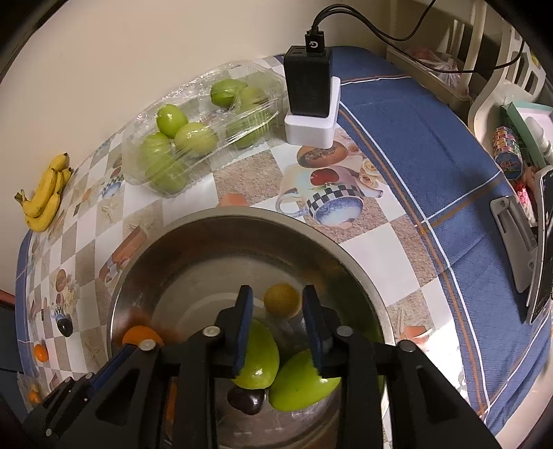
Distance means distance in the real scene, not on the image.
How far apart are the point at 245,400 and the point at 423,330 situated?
14.4 centimetres

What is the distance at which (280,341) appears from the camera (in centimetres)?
14.6

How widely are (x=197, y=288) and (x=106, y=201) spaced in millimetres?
218

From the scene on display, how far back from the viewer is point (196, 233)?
0.533 feet

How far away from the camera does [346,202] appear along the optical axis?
0.173m

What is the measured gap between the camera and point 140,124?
0.206 meters

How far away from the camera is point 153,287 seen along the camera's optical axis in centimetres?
16.8

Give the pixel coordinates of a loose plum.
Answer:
(65, 326)

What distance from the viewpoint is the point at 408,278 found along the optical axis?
142 millimetres

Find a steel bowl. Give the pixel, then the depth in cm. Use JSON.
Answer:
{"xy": [194, 227], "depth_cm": 15.9}

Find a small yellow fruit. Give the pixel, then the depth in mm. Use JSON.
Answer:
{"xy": [282, 299], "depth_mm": 136}

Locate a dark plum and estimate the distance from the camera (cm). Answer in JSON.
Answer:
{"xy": [247, 400], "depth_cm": 11.5}

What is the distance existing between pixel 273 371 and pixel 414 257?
0.137m

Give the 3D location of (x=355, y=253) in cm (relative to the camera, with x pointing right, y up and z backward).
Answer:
(6.3, -1.3, -15.8)

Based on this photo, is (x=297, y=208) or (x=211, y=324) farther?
(x=297, y=208)

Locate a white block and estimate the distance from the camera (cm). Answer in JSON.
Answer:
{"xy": [310, 130], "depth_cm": 18.2}

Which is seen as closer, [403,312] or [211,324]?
[403,312]

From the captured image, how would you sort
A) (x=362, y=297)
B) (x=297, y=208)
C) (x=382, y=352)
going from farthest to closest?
(x=297, y=208), (x=362, y=297), (x=382, y=352)

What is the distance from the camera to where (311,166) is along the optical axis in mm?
193

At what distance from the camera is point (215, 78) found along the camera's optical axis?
0.217 metres

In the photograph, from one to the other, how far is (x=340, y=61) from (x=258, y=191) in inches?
12.14

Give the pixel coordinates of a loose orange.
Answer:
(40, 353)

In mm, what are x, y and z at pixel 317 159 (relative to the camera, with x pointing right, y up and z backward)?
(41, 76, -196)
